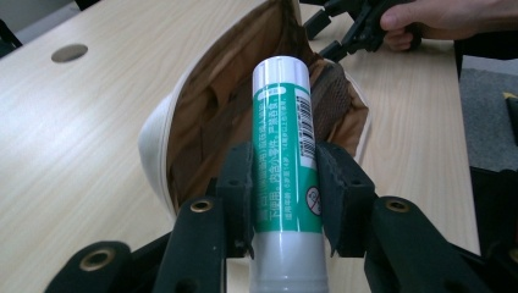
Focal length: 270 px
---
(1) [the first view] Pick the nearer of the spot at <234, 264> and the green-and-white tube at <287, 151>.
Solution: In the comparison between the spot at <234, 264> and the green-and-white tube at <287, 151>, the closer to the camera is the green-and-white tube at <287, 151>.
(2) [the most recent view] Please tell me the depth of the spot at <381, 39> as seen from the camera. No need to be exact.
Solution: The scene depth at the spot at <381, 39> is 29 centimeters.
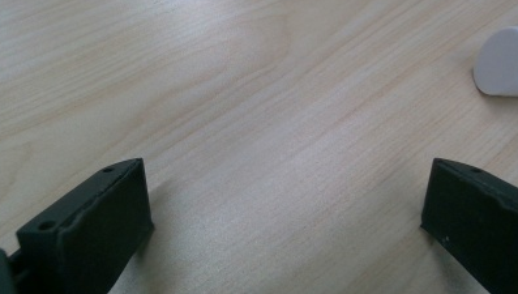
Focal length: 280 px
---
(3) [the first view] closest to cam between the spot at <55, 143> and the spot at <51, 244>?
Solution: Comparing the spot at <55, 143> and the spot at <51, 244>, the smaller distance from the camera belongs to the spot at <51, 244>.
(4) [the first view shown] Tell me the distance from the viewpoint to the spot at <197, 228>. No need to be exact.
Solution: Relative to the camera, the spot at <197, 228> sits at a depth of 6 centimeters.
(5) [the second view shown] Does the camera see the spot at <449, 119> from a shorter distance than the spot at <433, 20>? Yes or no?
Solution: yes
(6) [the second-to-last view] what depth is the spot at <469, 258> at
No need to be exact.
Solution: From the look of it, the spot at <469, 258> is 6 centimeters from the camera.
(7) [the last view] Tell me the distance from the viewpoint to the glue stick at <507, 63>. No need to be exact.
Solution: The glue stick at <507, 63> sits 11 centimeters from the camera.
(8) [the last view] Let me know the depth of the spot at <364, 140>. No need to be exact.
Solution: The range from the camera to the spot at <364, 140> is 11 centimeters.
